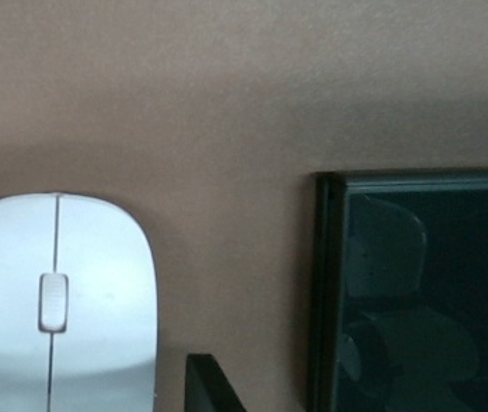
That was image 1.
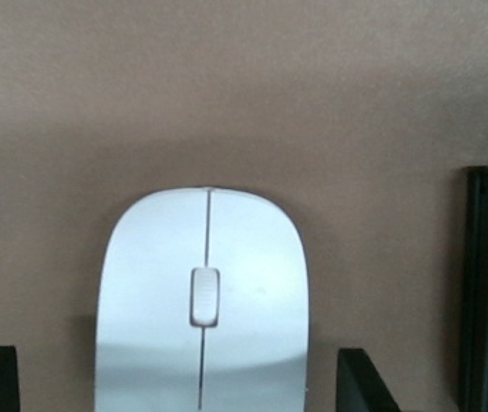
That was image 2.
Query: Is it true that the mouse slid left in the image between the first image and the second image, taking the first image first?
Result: no
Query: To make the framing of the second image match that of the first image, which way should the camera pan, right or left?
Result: right
